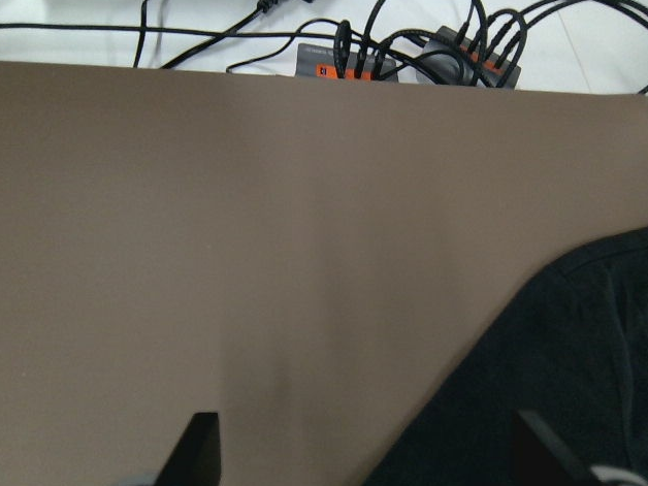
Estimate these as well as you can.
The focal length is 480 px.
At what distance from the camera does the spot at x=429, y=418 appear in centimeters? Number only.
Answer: 24.9
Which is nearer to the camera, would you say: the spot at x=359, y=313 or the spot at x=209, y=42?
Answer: spot at x=359, y=313
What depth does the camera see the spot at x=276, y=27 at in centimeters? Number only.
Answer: 42.9
